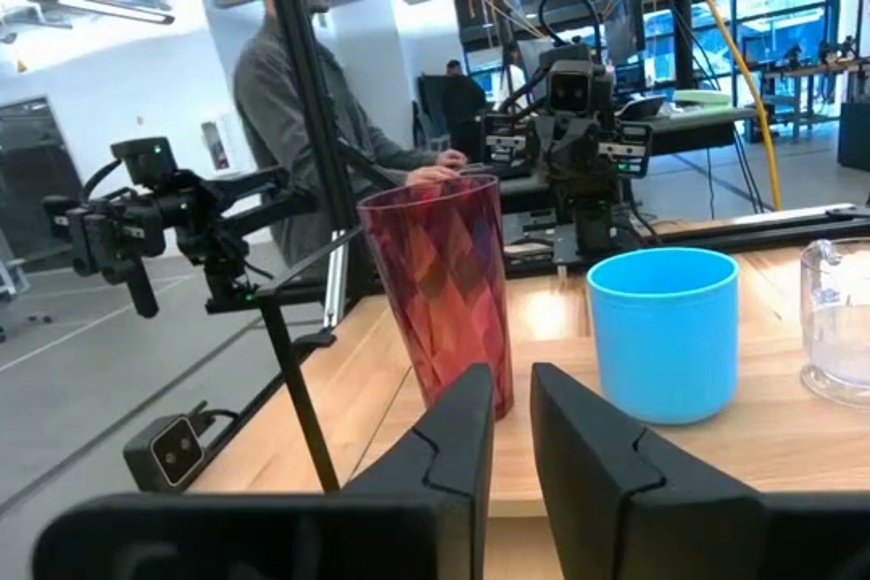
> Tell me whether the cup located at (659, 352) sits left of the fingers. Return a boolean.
false
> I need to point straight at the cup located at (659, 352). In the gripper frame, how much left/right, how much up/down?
9.5 cm to the right; 7.7 cm down
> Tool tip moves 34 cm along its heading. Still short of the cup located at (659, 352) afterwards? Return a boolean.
false
